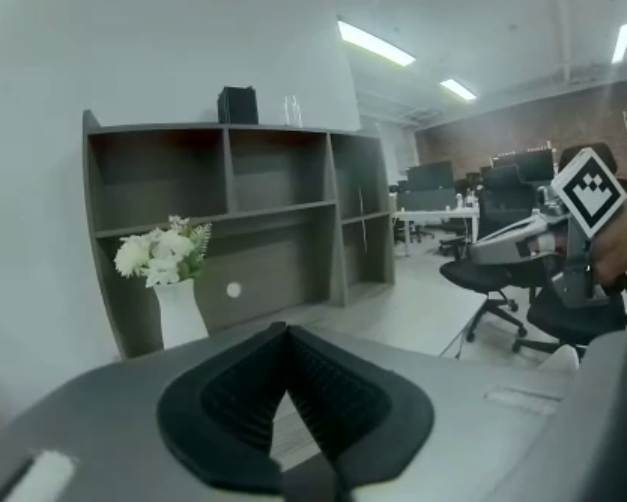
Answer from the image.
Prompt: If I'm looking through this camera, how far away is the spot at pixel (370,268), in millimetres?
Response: 953

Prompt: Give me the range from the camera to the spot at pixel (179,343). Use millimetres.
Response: 373

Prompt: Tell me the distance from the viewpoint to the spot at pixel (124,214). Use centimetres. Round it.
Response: 45

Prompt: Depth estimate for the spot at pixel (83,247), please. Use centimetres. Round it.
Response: 41

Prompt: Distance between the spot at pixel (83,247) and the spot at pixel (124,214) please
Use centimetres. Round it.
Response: 15

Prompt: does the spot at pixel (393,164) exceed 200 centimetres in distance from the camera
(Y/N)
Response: Y

